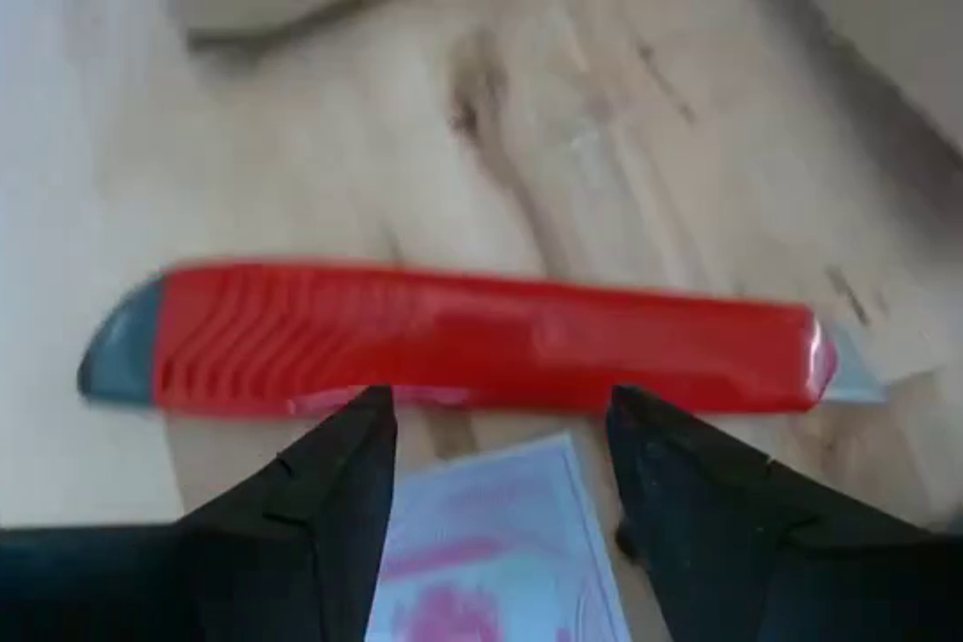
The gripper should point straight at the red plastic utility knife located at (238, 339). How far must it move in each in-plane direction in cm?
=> left by 5.4 centimeters, up by 1.3 centimeters
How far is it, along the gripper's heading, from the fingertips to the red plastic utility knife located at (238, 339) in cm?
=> 0.7 centimeters
